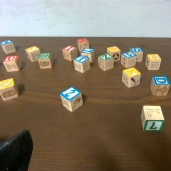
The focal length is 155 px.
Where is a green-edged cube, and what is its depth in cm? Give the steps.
Location: (152, 119)
Edge pixels: (152, 105), (152, 130)
Apparent span = 130 − 105 = 25 px
Physical span ≈ 4.2 cm
Distance from the camera = focal length × physical span / apparent span = 155 × 4.2 / 25 = 26.0 cm
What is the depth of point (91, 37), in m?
0.580
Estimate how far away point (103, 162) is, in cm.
22.0
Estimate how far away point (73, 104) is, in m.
0.285
